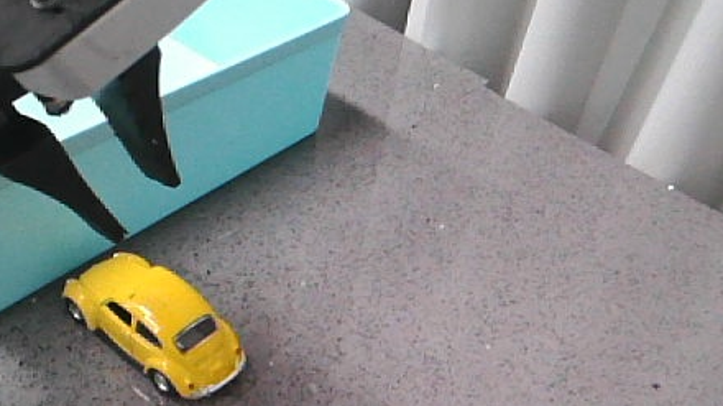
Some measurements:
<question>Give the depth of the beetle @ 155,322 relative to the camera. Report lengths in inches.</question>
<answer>About 16.1 in.</answer>
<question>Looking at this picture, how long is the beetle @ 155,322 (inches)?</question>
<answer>close to 4.0 in</answer>
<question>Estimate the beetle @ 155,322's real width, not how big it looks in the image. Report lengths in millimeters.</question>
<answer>Probably around 49 mm.</answer>
